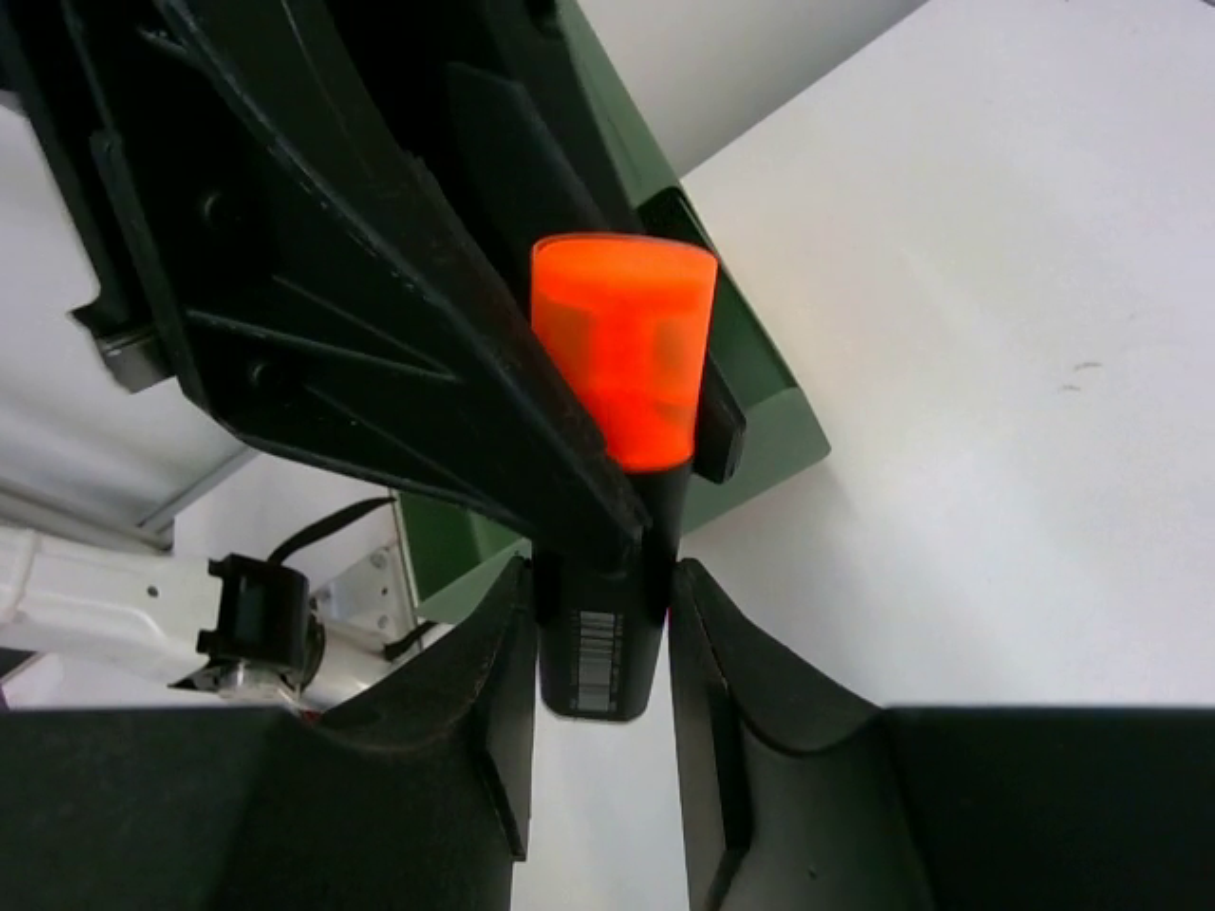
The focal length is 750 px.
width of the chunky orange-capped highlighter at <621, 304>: 24 millimetres.
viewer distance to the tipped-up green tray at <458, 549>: 377 millimetres.
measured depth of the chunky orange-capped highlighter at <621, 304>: 102 millimetres.
